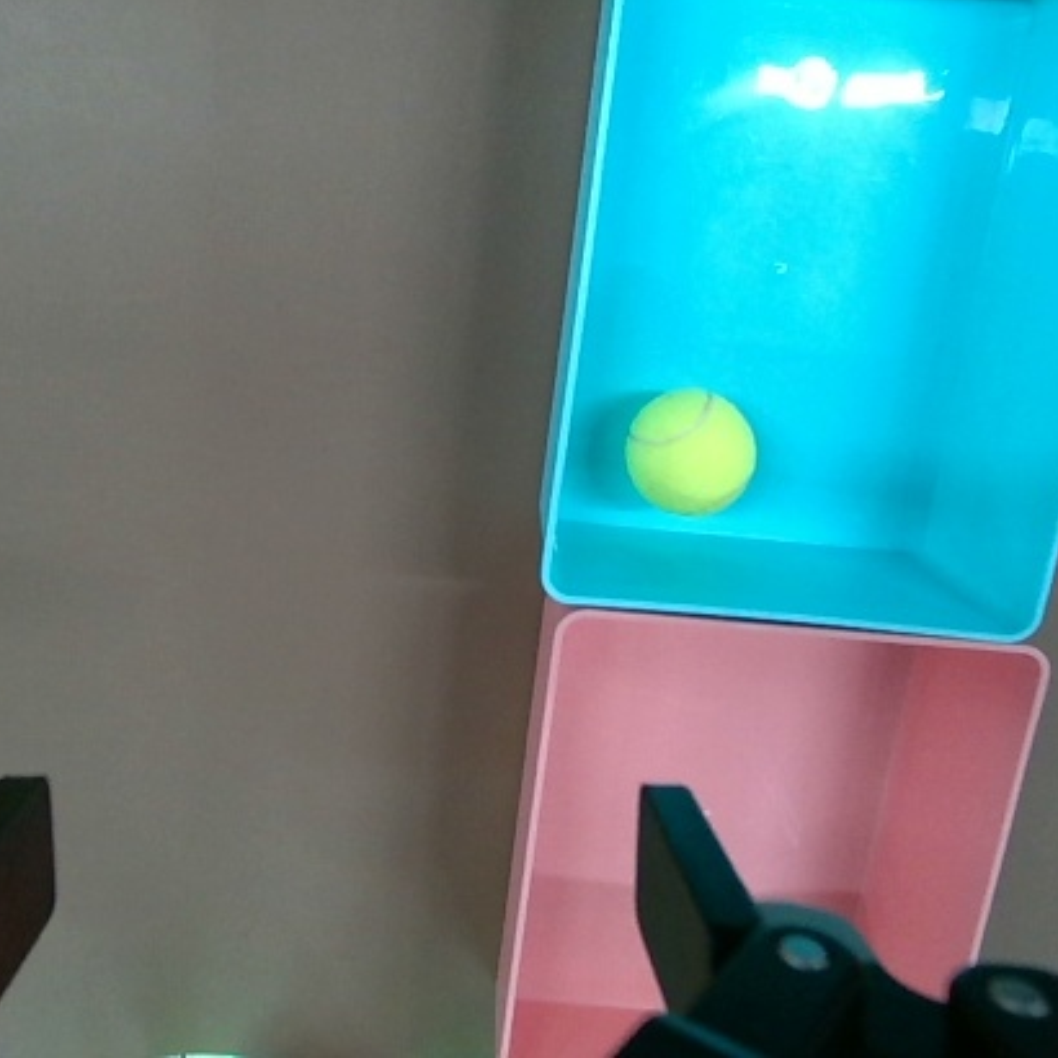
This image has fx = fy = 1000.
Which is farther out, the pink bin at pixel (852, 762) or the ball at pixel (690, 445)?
pink bin
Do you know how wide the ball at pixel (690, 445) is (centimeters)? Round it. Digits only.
6
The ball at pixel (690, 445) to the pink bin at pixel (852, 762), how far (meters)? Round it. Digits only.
0.25
